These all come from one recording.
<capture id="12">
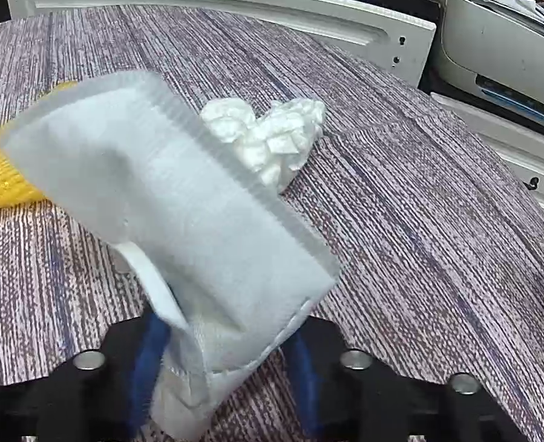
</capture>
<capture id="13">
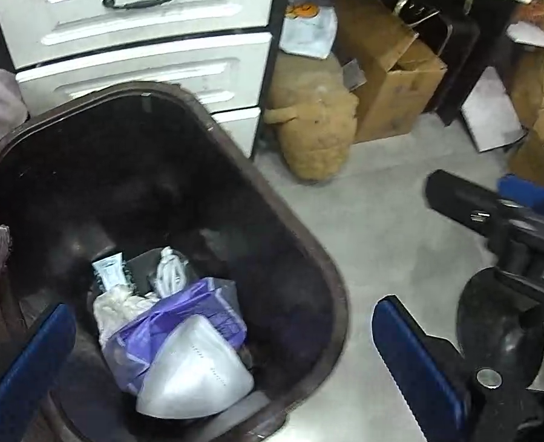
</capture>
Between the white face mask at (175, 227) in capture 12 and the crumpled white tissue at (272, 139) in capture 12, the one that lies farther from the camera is the crumpled white tissue.
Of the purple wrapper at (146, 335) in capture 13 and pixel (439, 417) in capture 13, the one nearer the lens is pixel (439, 417) in capture 13.
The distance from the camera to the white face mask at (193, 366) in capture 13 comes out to 35.3 centimetres.
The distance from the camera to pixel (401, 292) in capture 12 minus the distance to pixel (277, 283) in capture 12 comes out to 7.0 centimetres.
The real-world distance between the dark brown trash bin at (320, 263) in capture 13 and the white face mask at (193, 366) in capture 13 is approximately 19.4 centimetres.
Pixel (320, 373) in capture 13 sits 21.1 centimetres from the camera.
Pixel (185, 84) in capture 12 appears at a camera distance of 25.1 centimetres.
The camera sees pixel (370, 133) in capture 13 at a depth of 105.6 centimetres.
